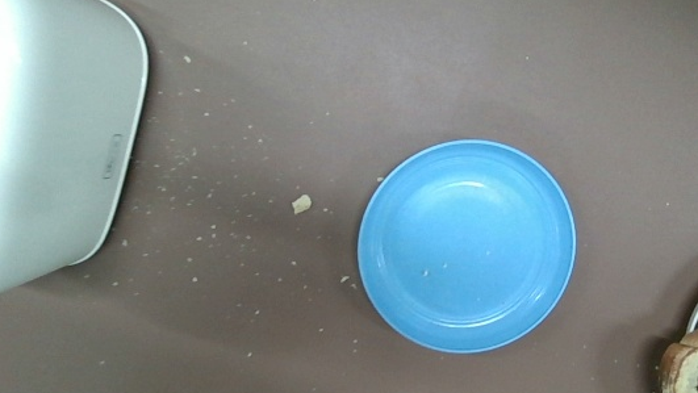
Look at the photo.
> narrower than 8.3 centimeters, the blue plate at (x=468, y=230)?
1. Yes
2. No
2
